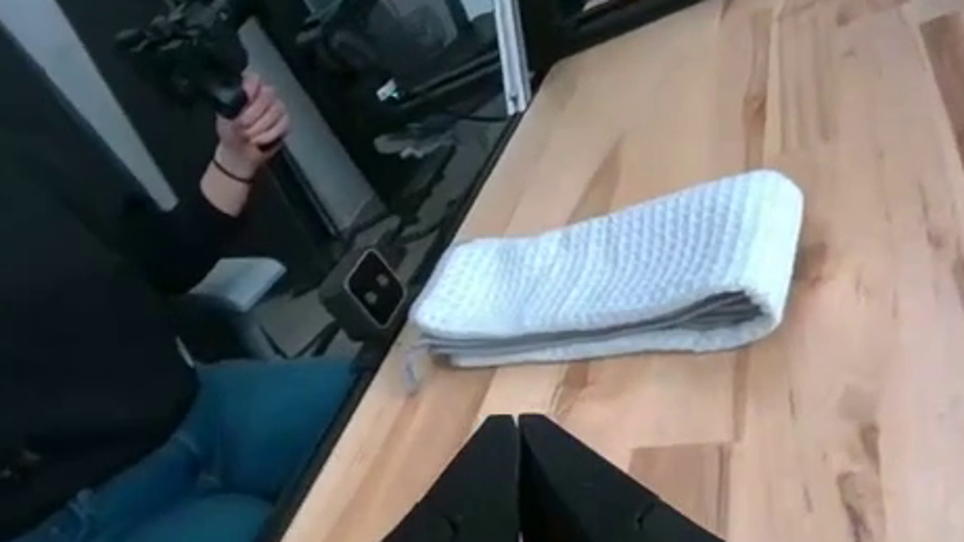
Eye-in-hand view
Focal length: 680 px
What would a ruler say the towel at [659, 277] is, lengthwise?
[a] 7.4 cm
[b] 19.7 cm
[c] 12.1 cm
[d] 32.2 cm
[b]
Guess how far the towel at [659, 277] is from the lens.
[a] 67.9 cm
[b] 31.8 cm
[b]
